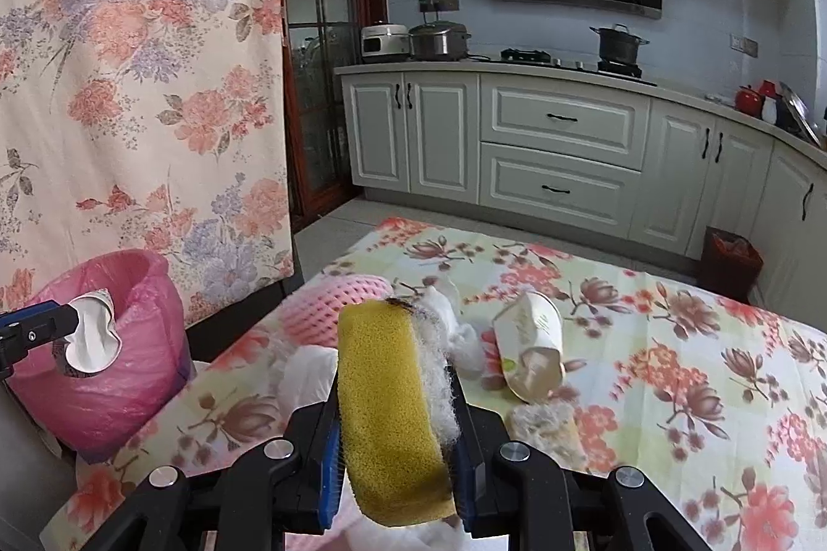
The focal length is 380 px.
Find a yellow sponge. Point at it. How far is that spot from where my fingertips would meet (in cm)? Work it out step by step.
Where the fingertips would meet: at (396, 391), depth ≈ 12.9 cm
Yellow sponge: at (399, 476), depth ≈ 8.4 cm
Ahead = object depth − fingertip depth = 8.4 − 12.9 = -4.5 cm
Right of the fingertips ≈ 0.0 cm
Down from the fingertips ≈ 0.9 cm
Straight-line distance = √(ahead² + right² + down²) = √((-4.5)² + 0.0² + 0.9²) = 4.6 cm
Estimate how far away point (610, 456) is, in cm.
22.9
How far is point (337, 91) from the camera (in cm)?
207.0
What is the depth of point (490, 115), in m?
1.517
